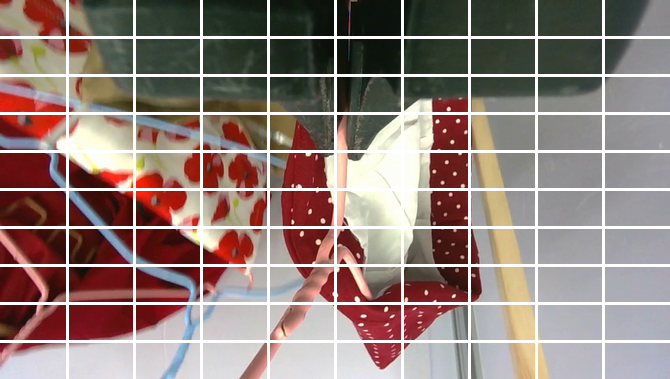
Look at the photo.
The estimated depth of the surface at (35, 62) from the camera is 28.3 cm.
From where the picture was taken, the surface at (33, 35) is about 28.7 cm away.
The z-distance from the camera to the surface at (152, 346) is 51.1 cm.
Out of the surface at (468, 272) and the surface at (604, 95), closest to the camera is the surface at (468, 272).
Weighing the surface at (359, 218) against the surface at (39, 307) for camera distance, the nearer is the surface at (359, 218).
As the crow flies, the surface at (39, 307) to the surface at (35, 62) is 21.0 cm.
